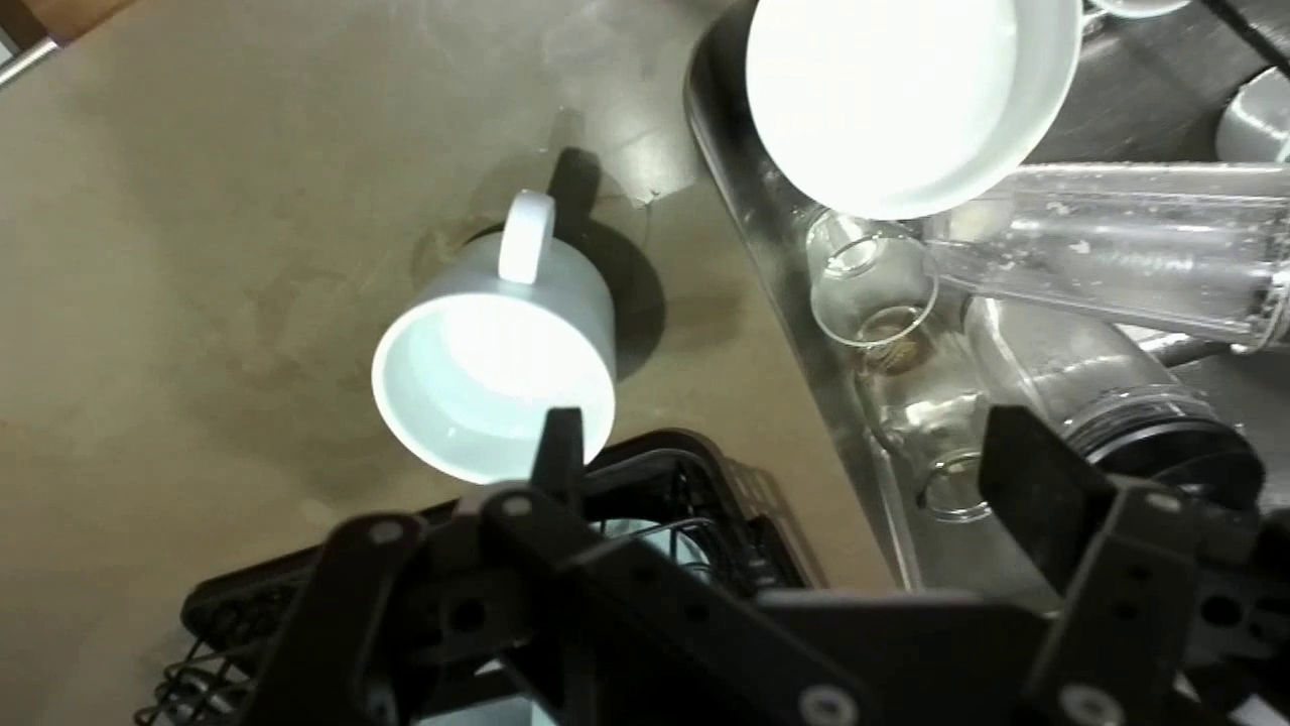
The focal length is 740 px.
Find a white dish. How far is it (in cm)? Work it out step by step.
Location: (907, 92)
Opposite edges: (751, 109), (1058, 109)
Size in the image = 1058 − 751 = 307 px
Real size ≈ 15.4 cm
Distance from the camera = focal length × real size ÷ size in the image = 740 × 15.4 ÷ 307 = 37.1 cm
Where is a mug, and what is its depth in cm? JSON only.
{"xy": [495, 354], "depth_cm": 27.9}
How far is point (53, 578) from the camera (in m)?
0.469
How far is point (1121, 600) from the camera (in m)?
0.087
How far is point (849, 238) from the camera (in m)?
0.481
